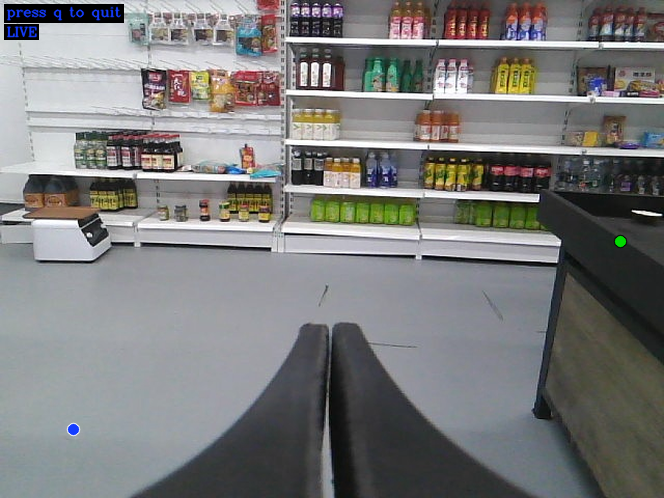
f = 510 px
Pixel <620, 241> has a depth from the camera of 1.07 m.
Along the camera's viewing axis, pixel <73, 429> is 1.58 m out.
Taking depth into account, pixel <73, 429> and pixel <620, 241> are 1.59 m apart.
